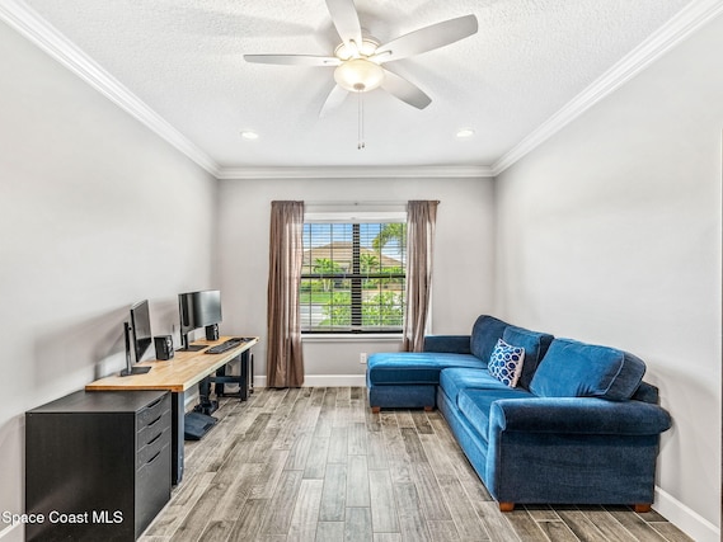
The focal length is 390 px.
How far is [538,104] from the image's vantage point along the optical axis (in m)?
3.04

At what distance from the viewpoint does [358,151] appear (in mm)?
4160

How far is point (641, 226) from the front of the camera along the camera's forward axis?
7.79 ft

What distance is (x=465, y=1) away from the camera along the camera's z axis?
75.0 inches

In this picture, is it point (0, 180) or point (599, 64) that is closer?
point (0, 180)

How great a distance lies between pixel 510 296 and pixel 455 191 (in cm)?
147

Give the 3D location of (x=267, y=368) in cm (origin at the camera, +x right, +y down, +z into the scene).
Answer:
(-115, 120, 473)

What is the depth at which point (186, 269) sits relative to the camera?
13.0 ft

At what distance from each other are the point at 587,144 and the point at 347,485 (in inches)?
118

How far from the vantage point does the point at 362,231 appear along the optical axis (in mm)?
5063

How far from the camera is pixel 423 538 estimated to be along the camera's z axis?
205 centimetres

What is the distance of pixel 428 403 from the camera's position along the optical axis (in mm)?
3944

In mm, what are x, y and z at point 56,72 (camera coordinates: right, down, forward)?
(-1758, -1143, 2212)

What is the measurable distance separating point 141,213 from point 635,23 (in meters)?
3.51

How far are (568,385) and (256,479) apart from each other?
219cm

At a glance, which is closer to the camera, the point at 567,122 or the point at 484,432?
the point at 484,432

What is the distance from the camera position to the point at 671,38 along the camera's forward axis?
2111mm

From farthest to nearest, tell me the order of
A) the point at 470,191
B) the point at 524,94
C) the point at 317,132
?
the point at 470,191
the point at 317,132
the point at 524,94

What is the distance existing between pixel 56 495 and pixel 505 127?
13.4 ft

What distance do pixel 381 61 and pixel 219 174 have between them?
10.6 feet

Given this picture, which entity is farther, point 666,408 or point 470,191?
point 470,191

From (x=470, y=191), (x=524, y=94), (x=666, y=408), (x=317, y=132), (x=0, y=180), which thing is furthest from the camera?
(x=470, y=191)

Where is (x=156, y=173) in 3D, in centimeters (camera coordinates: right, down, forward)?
(-180, -86, 338)
